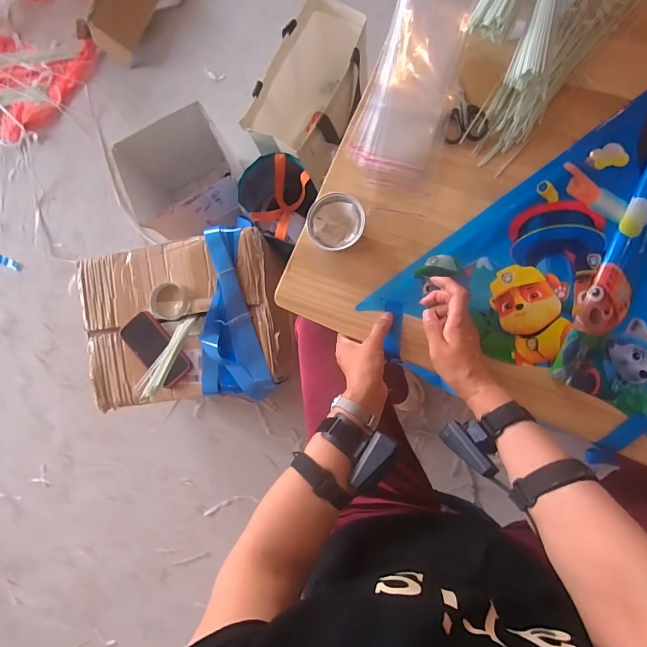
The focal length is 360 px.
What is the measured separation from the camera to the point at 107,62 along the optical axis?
1.260 metres

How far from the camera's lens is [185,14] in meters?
1.253

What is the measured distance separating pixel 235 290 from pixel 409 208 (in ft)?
1.363

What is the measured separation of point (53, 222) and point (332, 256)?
1.196 metres

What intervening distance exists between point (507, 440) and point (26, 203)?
5.230ft

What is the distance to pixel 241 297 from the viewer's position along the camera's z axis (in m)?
0.799

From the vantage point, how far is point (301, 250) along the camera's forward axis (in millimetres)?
572

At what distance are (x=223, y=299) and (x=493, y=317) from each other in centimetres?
53.7

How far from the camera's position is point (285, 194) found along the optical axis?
1.013 m

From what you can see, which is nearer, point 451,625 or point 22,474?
point 451,625

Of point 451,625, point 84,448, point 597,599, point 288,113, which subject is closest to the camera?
point 451,625

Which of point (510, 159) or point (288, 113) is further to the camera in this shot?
point (288, 113)

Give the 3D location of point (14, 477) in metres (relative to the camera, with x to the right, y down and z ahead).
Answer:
(-1.048, 0.525, 1.233)

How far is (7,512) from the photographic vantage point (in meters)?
1.248

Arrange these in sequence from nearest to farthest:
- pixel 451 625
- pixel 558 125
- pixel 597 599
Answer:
1. pixel 451 625
2. pixel 597 599
3. pixel 558 125

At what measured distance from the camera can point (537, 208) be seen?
0.528 meters

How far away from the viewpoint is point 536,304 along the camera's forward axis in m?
0.517

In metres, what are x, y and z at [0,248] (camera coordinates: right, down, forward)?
(-1.101, -0.251, 1.277)

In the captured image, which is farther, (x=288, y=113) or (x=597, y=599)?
(x=288, y=113)

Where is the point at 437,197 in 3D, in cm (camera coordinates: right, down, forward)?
(17.1, -18.6, 55.0)

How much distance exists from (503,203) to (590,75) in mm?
213

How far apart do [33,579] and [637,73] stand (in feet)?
6.693

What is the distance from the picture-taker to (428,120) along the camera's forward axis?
55.3 centimetres
